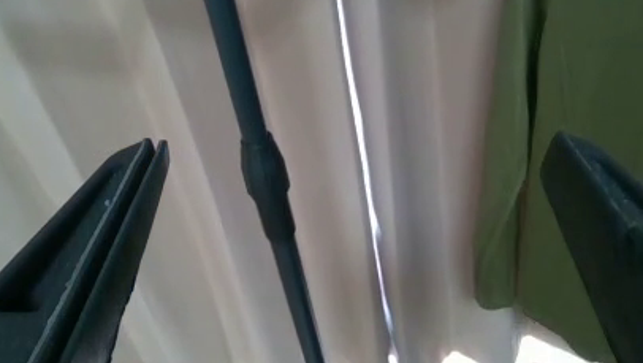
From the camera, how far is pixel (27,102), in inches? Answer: 25.7
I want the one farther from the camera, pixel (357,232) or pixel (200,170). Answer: pixel (357,232)
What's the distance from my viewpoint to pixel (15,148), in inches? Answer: 27.9
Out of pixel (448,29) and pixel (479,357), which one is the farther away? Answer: pixel (479,357)
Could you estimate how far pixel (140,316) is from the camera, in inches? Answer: 36.4
